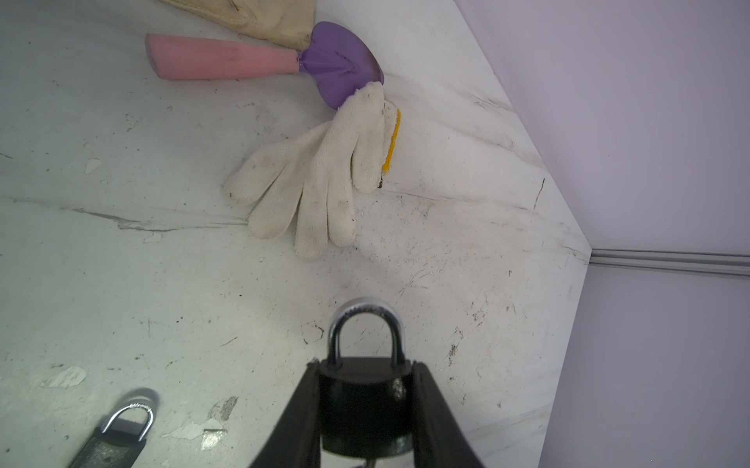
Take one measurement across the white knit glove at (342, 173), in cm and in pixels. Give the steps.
Real size ≈ 17.1 cm
Edges: (249, 229), (393, 144)
Size in pixels = √((393 - 249)² + (229 - 144)²) = 167 px
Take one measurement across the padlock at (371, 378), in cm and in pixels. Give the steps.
Real size ≈ 3.0 cm
Edges: (320, 378), (411, 378)
Size in pixels = 411 - 320 = 91 px
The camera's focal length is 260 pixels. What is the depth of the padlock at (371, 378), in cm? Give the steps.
Distance from the camera = focal length × real size / size in pixels = 260 × 3.0 / 91 = 8.6 cm
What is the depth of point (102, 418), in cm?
17.8
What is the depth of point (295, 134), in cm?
24.8
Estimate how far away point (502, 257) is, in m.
0.434
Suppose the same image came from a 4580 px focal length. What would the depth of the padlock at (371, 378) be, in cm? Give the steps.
Distance from the camera = focal length × real size / size in pixels = 4580 × 3.0 / 91 = 151.0 cm
